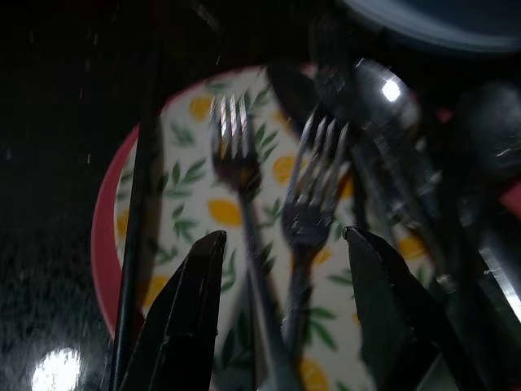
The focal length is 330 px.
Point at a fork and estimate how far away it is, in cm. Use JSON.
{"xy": [310, 204], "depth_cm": 17.0}
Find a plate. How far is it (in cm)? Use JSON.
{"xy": [189, 205], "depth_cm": 17.2}
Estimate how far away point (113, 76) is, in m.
0.244
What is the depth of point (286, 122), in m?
0.200
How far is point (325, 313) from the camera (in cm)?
13.9
